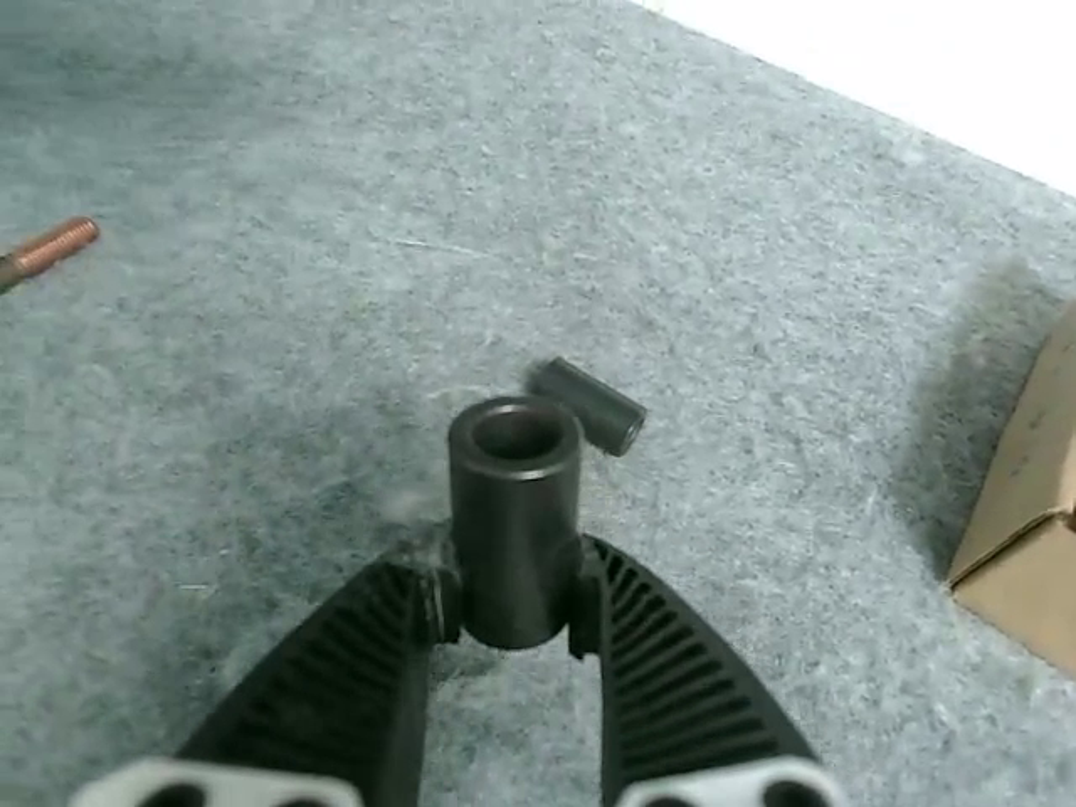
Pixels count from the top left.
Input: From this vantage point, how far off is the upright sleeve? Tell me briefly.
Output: Depth: 9.4 cm.
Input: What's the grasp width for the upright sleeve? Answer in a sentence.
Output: That'd be about 1.7 cm.
